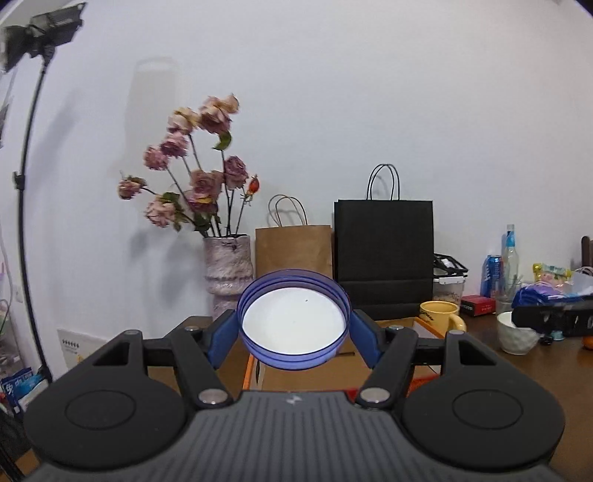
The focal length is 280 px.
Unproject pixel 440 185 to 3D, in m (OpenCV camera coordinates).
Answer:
(0.441, -0.188, 0.744)

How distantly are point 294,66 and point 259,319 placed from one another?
2.765ft

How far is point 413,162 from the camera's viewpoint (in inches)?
29.29

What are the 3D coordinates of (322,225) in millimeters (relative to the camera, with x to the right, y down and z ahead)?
(70, -56, 723)

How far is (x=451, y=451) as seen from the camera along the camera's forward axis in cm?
3.6

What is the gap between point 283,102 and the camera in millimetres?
752

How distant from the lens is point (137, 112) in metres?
0.781

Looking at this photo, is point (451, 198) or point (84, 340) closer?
point (451, 198)

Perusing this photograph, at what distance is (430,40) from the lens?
69.4 cm

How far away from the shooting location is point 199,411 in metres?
0.052

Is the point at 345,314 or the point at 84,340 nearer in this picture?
the point at 345,314

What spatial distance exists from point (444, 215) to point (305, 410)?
84.0 centimetres

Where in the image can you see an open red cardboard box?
[296,376]

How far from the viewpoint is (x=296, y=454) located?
0.041 meters

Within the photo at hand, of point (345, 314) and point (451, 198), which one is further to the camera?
point (451, 198)

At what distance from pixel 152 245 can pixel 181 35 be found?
2.605ft

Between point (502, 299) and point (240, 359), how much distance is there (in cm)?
72.9

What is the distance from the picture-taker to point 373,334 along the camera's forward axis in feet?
0.369
